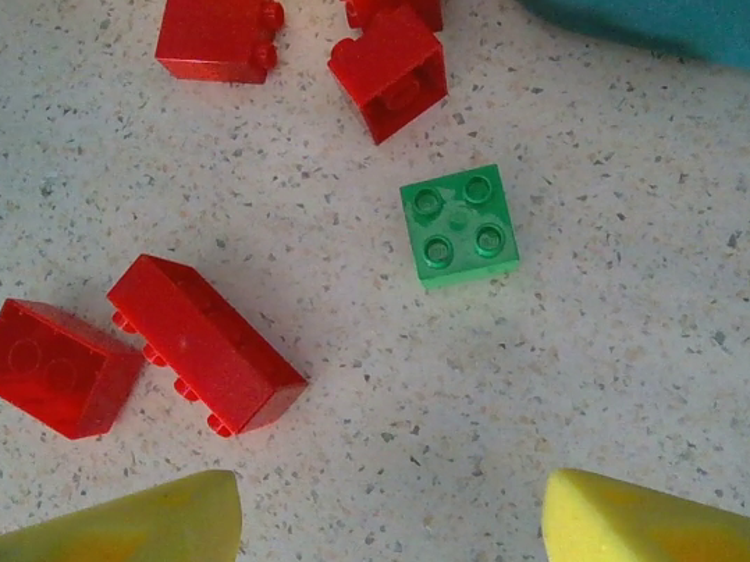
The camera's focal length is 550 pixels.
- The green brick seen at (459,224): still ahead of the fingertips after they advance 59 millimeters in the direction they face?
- Yes.
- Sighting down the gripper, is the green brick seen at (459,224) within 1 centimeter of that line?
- No.
